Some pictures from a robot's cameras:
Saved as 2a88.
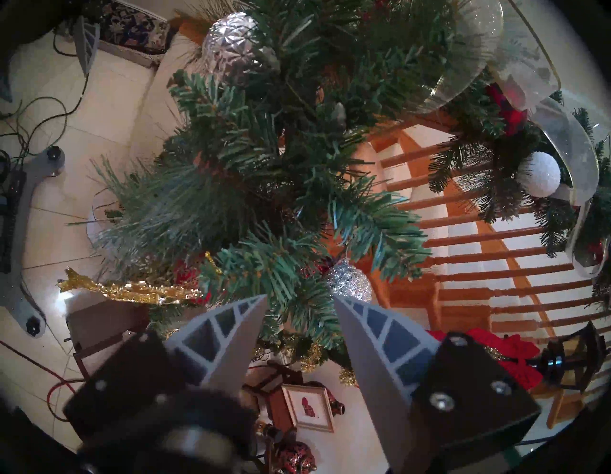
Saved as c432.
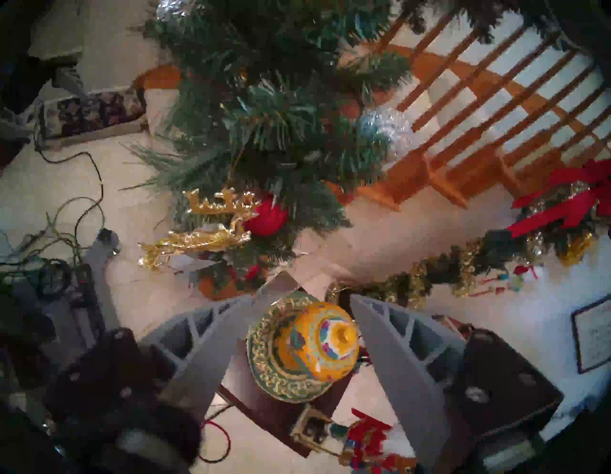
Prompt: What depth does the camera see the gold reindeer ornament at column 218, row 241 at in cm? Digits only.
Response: 25.9

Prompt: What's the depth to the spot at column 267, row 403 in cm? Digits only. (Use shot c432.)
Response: 46.7

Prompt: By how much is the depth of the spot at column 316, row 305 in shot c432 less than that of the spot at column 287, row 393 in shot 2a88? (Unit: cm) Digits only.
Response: 77.7

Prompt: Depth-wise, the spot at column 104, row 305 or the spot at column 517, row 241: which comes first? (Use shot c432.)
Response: spot at column 517, row 241

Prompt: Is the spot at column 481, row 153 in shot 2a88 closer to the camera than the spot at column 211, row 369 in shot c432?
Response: No.

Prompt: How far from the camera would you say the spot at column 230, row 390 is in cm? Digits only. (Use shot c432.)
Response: 44.9

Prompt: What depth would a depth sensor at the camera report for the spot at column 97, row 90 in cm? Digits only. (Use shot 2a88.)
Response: 92.2

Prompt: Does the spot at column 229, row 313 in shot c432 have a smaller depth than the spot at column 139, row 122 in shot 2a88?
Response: Yes.

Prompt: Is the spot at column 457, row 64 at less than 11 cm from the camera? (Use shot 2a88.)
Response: No.

